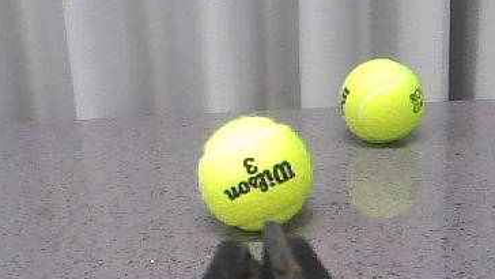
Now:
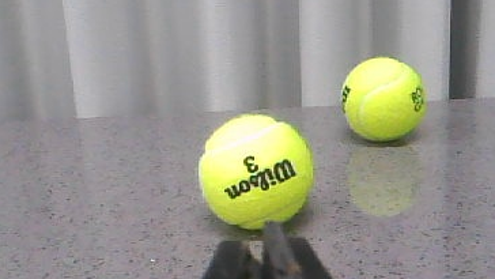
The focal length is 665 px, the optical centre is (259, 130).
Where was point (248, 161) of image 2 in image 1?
[247, 162]
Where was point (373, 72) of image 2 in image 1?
[372, 74]
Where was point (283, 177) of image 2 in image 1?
[282, 179]
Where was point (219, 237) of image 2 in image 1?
[219, 238]
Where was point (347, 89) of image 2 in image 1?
[346, 90]
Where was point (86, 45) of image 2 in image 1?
[86, 47]
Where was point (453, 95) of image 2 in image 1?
[452, 97]
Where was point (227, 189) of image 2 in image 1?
[227, 191]
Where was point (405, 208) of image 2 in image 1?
[404, 210]
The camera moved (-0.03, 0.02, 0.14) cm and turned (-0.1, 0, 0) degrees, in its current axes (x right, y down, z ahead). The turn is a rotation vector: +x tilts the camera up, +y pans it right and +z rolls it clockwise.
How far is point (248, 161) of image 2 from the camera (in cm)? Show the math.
Match in image 1: (247, 162)
Lens distortion: small
Without the rotation = (247, 162) rotated by (0.1, 0, 0) degrees = (247, 161)
Shift in x = 247 - 248 = -1 px, too small to triangulate
Depth by eye ~ 37.2 cm
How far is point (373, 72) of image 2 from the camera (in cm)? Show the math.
Match in image 1: (372, 74)
Lens distortion: small
Without the rotation = (372, 74) rotated by (0.1, 0, 0) degrees = (372, 73)
Shift in x = 372 - 373 = -1 px, too small to triangulate
Depth by eye ~ 53.3 cm
